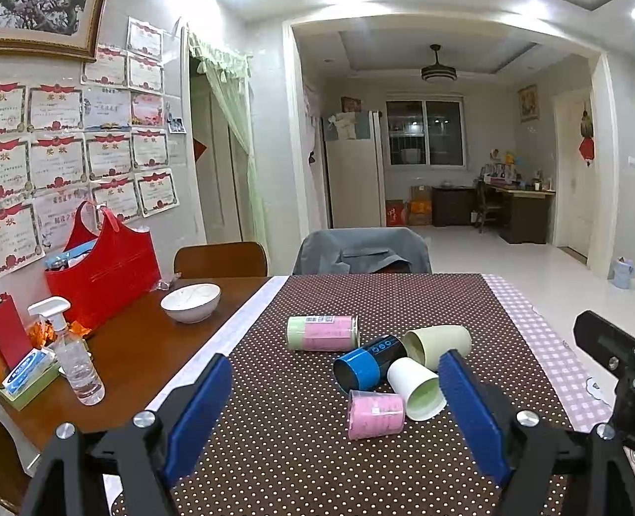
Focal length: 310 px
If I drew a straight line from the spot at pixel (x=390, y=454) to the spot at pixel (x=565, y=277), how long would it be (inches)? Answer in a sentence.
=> The distance from the spot at pixel (x=390, y=454) to the spot at pixel (x=565, y=277) is 119.0 inches.
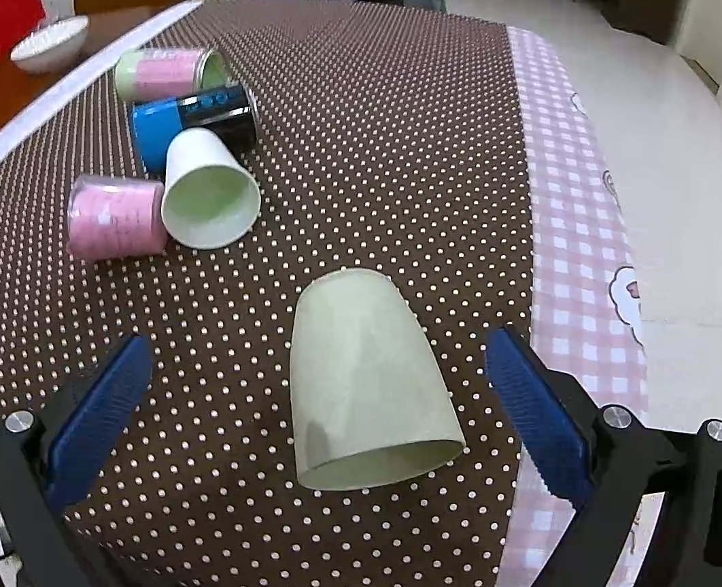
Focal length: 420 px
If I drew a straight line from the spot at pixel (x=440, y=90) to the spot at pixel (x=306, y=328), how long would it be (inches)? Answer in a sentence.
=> The distance from the spot at pixel (x=440, y=90) to the spot at pixel (x=306, y=328) is 14.4 inches.
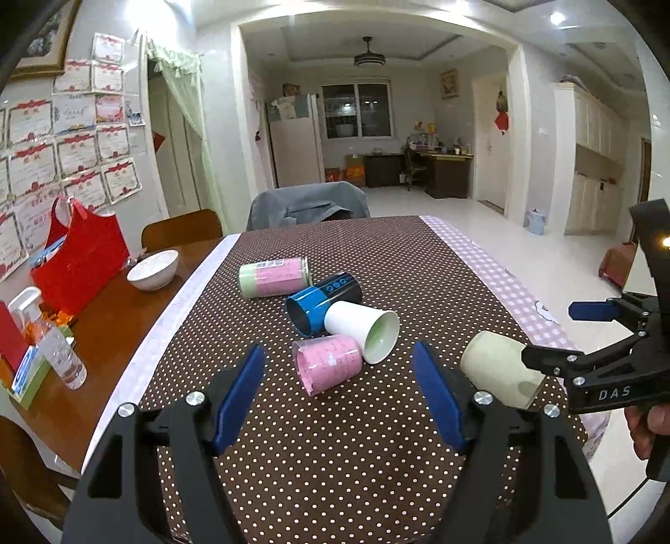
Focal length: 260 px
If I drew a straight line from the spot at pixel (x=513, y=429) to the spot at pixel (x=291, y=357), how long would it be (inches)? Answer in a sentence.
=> The distance from the spot at pixel (x=513, y=429) to the spot at pixel (x=291, y=357) is 12.6 inches.
